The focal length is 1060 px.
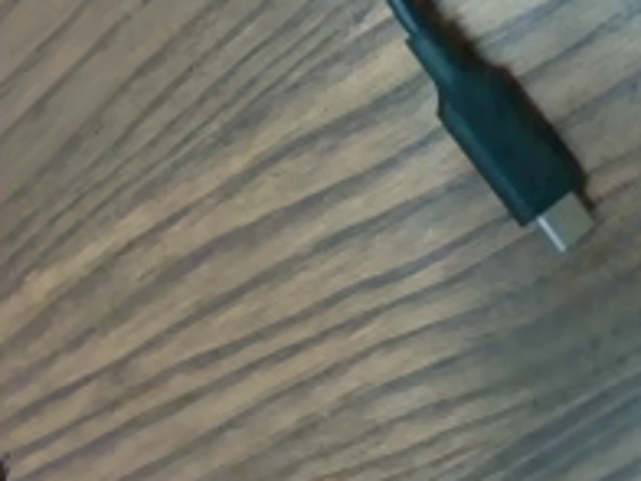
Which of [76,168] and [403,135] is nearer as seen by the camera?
[403,135]

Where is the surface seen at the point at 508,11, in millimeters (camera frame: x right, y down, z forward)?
(29, -36, 162)

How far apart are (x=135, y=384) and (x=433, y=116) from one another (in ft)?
0.290

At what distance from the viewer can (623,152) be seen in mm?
160

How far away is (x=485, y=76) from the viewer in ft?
0.544

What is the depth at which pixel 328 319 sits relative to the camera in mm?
197

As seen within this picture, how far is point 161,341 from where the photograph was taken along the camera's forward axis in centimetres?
21.8

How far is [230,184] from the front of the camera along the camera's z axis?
0.653 ft

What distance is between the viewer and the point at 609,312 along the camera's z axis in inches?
6.65

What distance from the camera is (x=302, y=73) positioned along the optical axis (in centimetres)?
18.4

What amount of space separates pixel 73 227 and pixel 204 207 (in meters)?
0.032

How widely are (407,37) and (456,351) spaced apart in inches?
2.17

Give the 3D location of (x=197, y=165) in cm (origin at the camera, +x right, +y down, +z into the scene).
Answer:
(-2.1, -1.4, 20.1)

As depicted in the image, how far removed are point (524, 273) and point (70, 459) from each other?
114 mm

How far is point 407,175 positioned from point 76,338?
0.279ft

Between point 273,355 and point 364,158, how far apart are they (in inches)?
1.75

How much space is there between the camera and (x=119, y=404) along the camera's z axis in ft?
0.751

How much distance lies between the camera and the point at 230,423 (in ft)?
0.709

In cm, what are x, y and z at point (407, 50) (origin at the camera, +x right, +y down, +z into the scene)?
(1.4, -3.1, 17.3)
